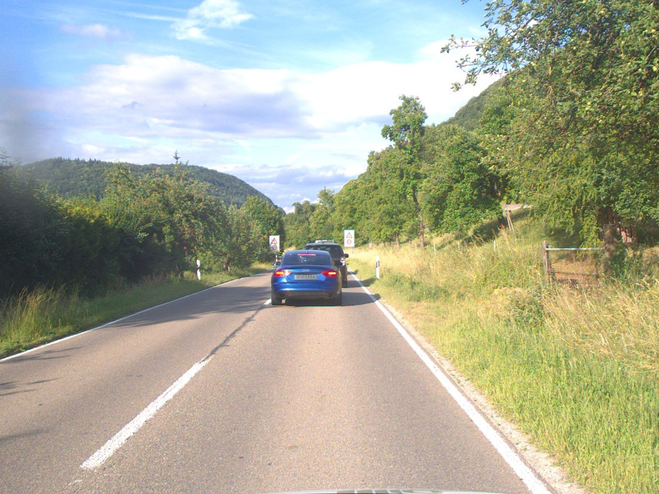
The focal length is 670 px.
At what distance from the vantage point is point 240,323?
13183 mm

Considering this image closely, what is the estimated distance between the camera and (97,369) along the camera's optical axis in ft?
28.0

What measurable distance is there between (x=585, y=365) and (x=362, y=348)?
3.72 meters

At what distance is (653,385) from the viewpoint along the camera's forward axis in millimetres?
6268

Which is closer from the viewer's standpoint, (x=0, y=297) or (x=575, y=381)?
(x=575, y=381)

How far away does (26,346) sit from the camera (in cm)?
1065

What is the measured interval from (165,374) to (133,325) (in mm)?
6123

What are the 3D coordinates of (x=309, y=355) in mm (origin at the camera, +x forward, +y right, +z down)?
(9273, -272, 1435)

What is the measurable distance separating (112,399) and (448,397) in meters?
3.40

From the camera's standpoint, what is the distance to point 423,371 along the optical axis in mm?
8109

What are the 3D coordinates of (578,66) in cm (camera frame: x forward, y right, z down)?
(771, 293, -202)

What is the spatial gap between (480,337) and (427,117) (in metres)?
33.9

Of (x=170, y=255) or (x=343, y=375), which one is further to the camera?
(x=170, y=255)

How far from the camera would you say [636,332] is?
744cm

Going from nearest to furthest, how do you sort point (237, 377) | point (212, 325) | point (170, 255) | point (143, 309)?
point (237, 377)
point (212, 325)
point (143, 309)
point (170, 255)

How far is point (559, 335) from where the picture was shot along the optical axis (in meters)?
8.23

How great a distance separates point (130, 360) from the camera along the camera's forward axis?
9.25 meters

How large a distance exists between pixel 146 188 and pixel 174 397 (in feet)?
104

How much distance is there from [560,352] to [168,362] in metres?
4.96

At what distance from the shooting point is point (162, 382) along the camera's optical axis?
764cm

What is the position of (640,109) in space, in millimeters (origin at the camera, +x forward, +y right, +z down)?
(6054, 2883, -1217)

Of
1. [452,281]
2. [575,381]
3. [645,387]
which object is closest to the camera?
[645,387]

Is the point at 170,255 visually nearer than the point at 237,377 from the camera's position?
No
